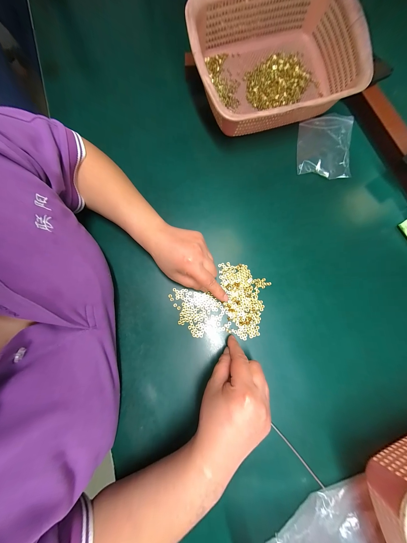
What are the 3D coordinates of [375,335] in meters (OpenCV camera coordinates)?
(0.267, 0.100, 0.269)

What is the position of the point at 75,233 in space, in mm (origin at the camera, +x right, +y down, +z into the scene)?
(-161, -48, 218)

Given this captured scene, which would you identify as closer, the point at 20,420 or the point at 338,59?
the point at 20,420

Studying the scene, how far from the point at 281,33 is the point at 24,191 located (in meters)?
0.561

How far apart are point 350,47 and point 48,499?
2.449 ft

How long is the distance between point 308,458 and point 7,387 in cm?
35.6

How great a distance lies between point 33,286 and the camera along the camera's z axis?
0.548 ft

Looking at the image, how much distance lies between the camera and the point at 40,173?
0.652 feet

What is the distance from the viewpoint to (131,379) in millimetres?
248

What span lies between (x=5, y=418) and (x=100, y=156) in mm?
328

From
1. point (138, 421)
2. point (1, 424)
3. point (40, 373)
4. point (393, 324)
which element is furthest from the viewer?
point (393, 324)

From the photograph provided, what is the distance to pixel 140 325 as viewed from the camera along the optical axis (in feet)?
0.875

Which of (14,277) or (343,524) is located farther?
(343,524)

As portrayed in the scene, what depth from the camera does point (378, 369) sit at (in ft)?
0.844

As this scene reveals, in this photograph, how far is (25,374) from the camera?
6.04 inches

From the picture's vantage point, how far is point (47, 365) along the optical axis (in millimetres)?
167

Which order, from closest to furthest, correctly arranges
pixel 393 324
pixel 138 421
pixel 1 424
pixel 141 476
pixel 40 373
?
1. pixel 1 424
2. pixel 40 373
3. pixel 141 476
4. pixel 138 421
5. pixel 393 324

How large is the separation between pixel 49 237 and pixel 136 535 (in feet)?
1.012

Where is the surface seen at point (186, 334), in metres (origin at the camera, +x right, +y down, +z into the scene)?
(-0.025, 0.096, 0.265)

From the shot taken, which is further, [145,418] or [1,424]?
[145,418]

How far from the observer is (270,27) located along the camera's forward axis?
0.351 m

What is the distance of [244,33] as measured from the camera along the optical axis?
1.141 ft

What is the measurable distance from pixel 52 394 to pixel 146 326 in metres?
0.121
